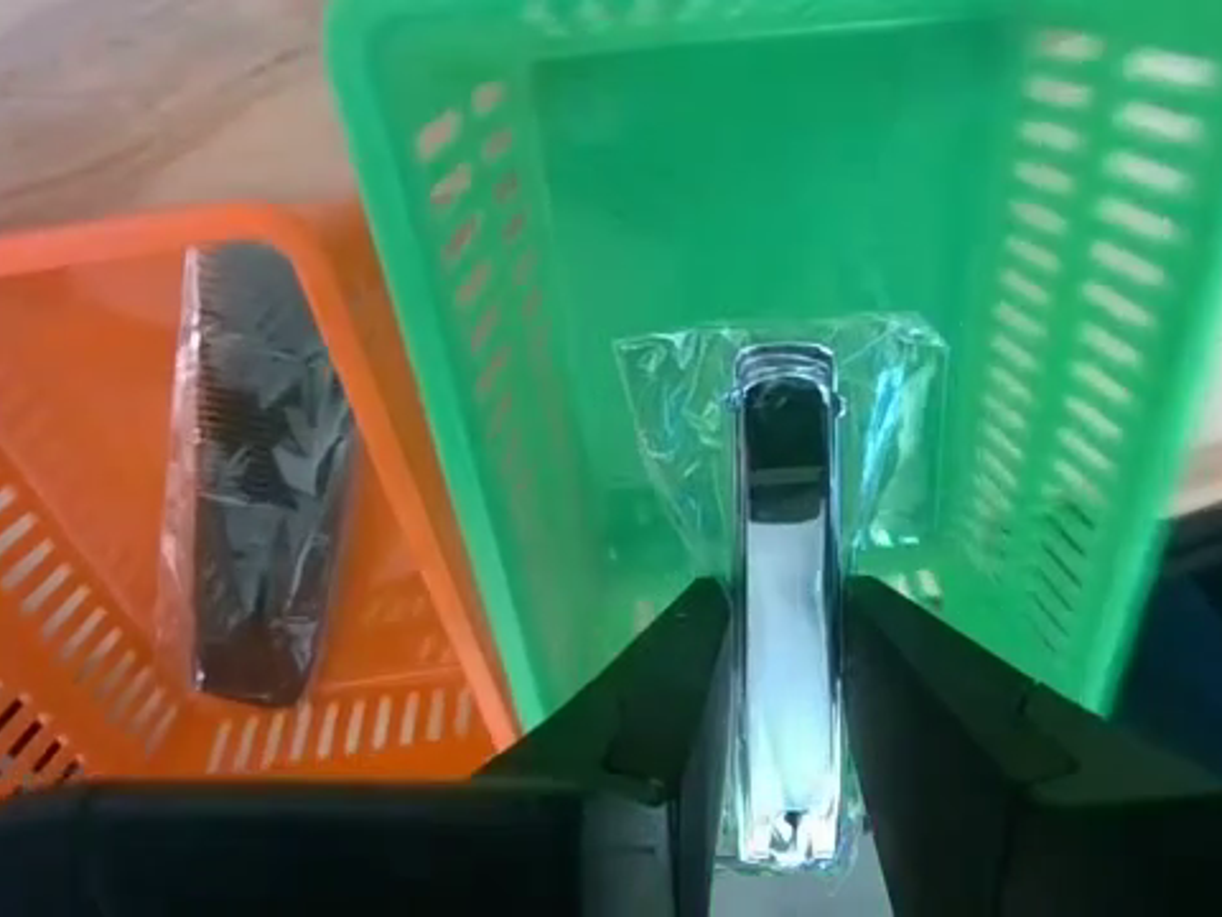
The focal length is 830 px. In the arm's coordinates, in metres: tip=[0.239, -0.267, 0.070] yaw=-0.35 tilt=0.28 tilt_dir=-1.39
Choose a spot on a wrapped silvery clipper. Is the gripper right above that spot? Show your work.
Wrapped silvery clipper: at (782, 533)
Spot straight below the gripper: (796, 610)
Gap right in the image ≈ -0.003 m
Gap up in the image ≈ 0.013 m
Image right, in the arm's axes = (cos(yaw), sin(yaw)) = (cos(-0.35), sin(-0.35)) = (0.939, -0.343)
Image up, in the arm's axes = (-sin(yaw), cos(yaw)) = (0.343, 0.939)
Move = gap right · image right + gap up · image up = -0.003 · (0.939, -0.343) + 0.013 · (0.343, 0.939) = (0.002, 0.013) m
New position = tip + move = (0.239, -0.267) + (0.002, 0.013) = (0.241, -0.254) m
Distance to move = √(0.002² + 0.013²) = 0.013 m
Lined up (within 0.02 m)? 0.013 < 0.02, so yes
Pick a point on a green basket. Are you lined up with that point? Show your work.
Green basket: at (1060, 383)
Spot straight below the gripper: (796, 610)
Gap right in the image ≈ 0.059 m
Gap up in the image ≈ 0.005 m
Image right, in the arm's axes = (cos(yaw), sin(yaw)) = (cos(-0.35), sin(-0.35)) = (0.939, -0.343)
Image up, in the arm's axes = (-sin(yaw), cos(yaw)) = (0.343, 0.939)
Move = gap right · image right + gap up · image up = 0.059 · (0.939, -0.343) + 0.005 · (0.343, 0.939) = (0.057, -0.016) m
New position = tip + move = (0.239, -0.267) + (0.057, -0.016) = (0.296, -0.283) m
Distance to move = √(0.057² + (-0.016)²) = 0.059 m
Lined up (within 0.02 m)? 0.059 ≥ 0.02, so no
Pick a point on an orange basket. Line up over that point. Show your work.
Orange basket: at (54, 332)
Spot straight below the gripper: (796, 610)
Gap right in the image ≈ -0.127 m
Gap up in the image ≈ 0.013 m
Image right, in the arm's axes = (cos(yaw), sin(yaw)) = (cos(-0.35), sin(-0.35)) = (0.939, -0.343)
Image up, in the arm's axes = (-sin(yaw), cos(yaw)) = (0.343, 0.939)
Move = gap right · image right + gap up · image up = -0.127 · (0.939, -0.343) + 0.013 · (0.343, 0.939) = (-0.115, 0.056) m
New position = tip + move = (0.239, -0.267) + (-0.115, 0.056) = (0.124, -0.211) m
Distance to move = √((-0.115)² + 0.056²) = 0.128 m
Already lined up (within 0.02 m)? 0.128 ≥ 0.02, so no
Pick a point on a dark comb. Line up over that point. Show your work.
Dark comb: at (245, 472)
Spot straight below the gripper: (796, 610)
Gap right in the image ≈ -0.100 m
Gap up in the image ≈ -0.020 m (measured in the arm's xy plane; from this camera angle, the point appears above the landing spot)
Image right, in the arm's axes = (cos(yaw), sin(yaw)) = (cos(-0.35), sin(-0.35)) = (0.939, -0.343)
Image up, in the arm's axes = (-sin(yaw), cos(yaw)) = (0.343, 0.939)
Move = gap right · image right + gap up · image up = -0.100 · (0.939, -0.343) + (-0.020) · (0.343, 0.939) = (-0.101, 0.016) m
New position = tip + move = (0.239, -0.267) + (-0.101, 0.016) = (0.138, -0.251) m
Distance to move = √((-0.101)² + 0.016²) = 0.102 m
Already lined up (within 0.02 m)? 0.102 ≥ 0.02, so no
